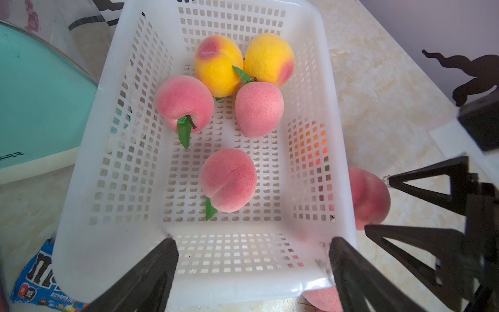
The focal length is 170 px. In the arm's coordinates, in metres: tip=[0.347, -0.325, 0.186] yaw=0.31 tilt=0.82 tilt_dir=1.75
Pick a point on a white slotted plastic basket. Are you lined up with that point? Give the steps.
White slotted plastic basket: pixel (253, 255)
Going straight down, the gripper lands at: (235, 230)
Gap right in the picture ≈ 0.017 m
Gap up in the picture ≈ -0.020 m
Picture right, in the arm's axes = (cos(yaw), sin(yaw)) = (cos(0.31), sin(0.31)) = (0.952, 0.305)
Picture up, in the arm's axes = (-sin(yaw), cos(yaw)) = (-0.305, 0.952)
Move = gap right · picture right + gap up · picture up = 0.017 · (0.952, 0.305) + (-0.020) · (-0.305, 0.952) = (0.022, -0.014) m
Target = tip + move = (0.347, -0.325) + (0.022, -0.014) = (0.369, -0.339) m
Length of the move = √(0.022² + (-0.014)²) = 0.026 m
Lined up (within 0.02 m)? 0.026 ≥ 0.02, so no
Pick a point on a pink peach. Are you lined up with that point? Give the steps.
Pink peach: pixel (227, 174)
Going straight down, the gripper lands at: (235, 230)
Gap right in the picture ≈ -0.014 m
Gap up in the picture ≈ 0.056 m
Picture right, in the arm's axes = (cos(yaw), sin(yaw)) = (cos(0.31), sin(0.31)) = (0.952, 0.305)
Picture up, in the arm's axes = (-sin(yaw), cos(yaw)) = (-0.305, 0.952)
Move = gap right · picture right + gap up · picture up = -0.014 · (0.952, 0.305) + 0.056 · (-0.305, 0.952) = (-0.030, 0.049) m
Target = tip + move = (0.347, -0.325) + (-0.030, 0.049) = (0.317, -0.276) m
Length of the move = √((-0.030)² + 0.049²) = 0.057 m
Lined up (within 0.02 m)? 0.057 ≥ 0.02, so no
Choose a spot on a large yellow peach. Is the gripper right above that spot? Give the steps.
Large yellow peach: pixel (219, 54)
Going straight down, the gripper lands at: (235, 230)
Gap right in the picture ≈ -0.033 m
Gap up in the picture ≈ 0.212 m
Picture right, in the arm's axes = (cos(yaw), sin(yaw)) = (cos(0.31), sin(0.31)) = (0.952, 0.305)
Picture up, in the arm's axes = (-sin(yaw), cos(yaw)) = (-0.305, 0.952)
Move = gap right · picture right + gap up · picture up = -0.033 · (0.952, 0.305) + 0.212 · (-0.305, 0.952) = (-0.096, 0.192) m
Target = tip + move = (0.347, -0.325) + (-0.096, 0.192) = (0.251, -0.133) m
Length of the move = √((-0.096)² + 0.192²) = 0.215 m
Lined up (within 0.02 m)? 0.215 ≥ 0.02, so no
